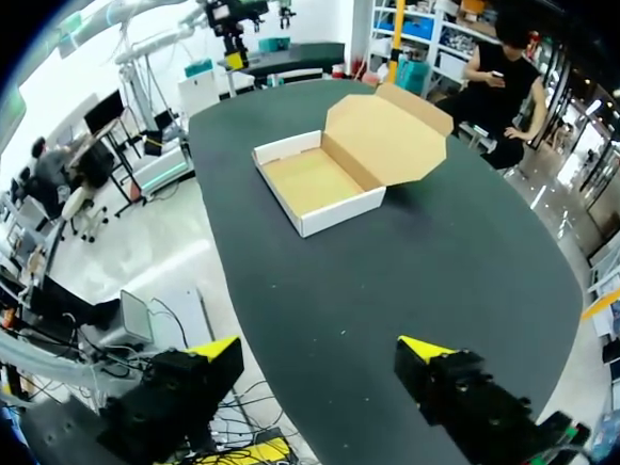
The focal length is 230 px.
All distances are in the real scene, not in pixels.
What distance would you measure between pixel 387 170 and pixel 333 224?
0.401 ft

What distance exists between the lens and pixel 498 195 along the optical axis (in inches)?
15.26

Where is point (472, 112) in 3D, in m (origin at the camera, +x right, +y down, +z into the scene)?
(1.000, -0.794, 0.982)

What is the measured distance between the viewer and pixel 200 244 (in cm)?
124.4

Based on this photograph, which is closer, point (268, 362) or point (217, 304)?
point (268, 362)

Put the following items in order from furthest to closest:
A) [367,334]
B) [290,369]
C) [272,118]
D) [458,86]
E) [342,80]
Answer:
[458,86] → [342,80] → [272,118] → [367,334] → [290,369]

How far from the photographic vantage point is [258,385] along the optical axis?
0.741m

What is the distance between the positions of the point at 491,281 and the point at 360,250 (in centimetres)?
22.9

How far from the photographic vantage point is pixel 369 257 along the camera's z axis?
0.967 feet

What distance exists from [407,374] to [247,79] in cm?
382.4

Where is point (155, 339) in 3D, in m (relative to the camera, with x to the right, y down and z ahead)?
(-0.757, 0.491, 0.795)

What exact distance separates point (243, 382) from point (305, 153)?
87.1cm

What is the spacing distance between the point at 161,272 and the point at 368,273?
130.6 centimetres

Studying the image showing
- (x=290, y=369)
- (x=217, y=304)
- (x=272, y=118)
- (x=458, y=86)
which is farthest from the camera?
(x=458, y=86)

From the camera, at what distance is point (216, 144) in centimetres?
49.0

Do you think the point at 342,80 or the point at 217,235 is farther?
the point at 342,80

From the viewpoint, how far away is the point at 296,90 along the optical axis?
0.713m

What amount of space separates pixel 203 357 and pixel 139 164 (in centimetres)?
192.9

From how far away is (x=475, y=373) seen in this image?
0.185 ft

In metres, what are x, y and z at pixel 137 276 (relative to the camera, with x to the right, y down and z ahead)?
(-1.123, 0.251, 1.107)

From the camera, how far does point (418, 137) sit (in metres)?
0.313

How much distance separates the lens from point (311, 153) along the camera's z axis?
43.9 centimetres

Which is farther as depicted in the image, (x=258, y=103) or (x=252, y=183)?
(x=258, y=103)
